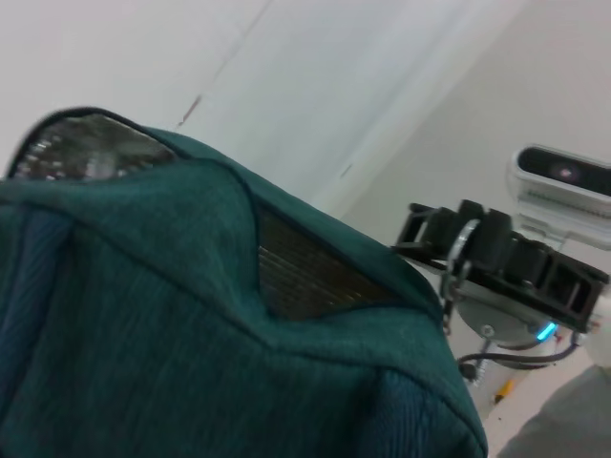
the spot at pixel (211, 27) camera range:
2.0 feet
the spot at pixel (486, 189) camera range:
5.7 feet
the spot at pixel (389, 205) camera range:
5.8 feet
